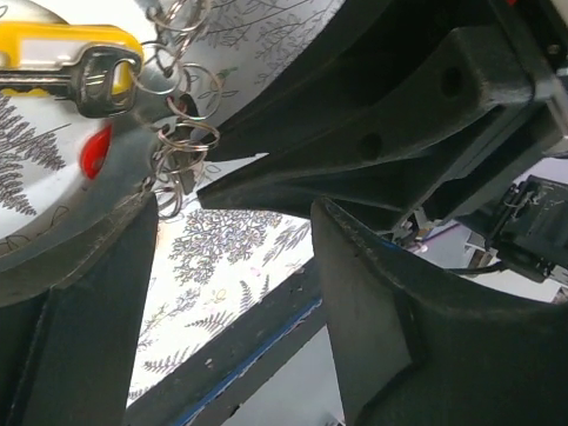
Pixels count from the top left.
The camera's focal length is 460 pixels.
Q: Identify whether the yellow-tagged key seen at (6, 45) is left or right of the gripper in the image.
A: left
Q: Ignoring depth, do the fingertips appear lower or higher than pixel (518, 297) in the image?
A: higher
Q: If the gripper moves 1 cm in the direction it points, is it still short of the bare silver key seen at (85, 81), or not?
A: yes
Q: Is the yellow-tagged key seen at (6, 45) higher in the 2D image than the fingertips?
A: yes
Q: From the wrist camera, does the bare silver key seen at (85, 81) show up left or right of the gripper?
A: left
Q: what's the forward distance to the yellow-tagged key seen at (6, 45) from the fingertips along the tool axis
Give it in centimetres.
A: roughly 2.2 cm
